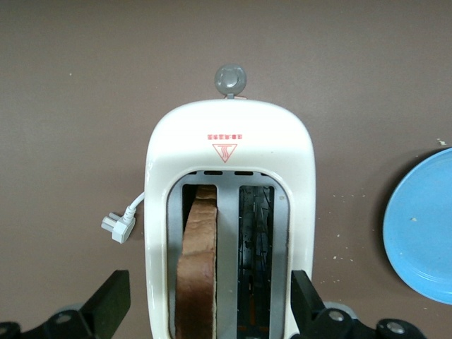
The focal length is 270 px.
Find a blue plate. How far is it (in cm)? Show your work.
Pixel: (418, 215)
Opposite edges: (417, 165), (417, 292)
Size in pixels = 292 - 165 = 127 px
Real size ~ 16.0 cm
Depth = focal length * real size / size in pixels = 270 * 16.0 / 127 = 34.0 cm
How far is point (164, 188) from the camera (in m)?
0.197
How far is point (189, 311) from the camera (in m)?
0.132
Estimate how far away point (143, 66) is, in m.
0.344
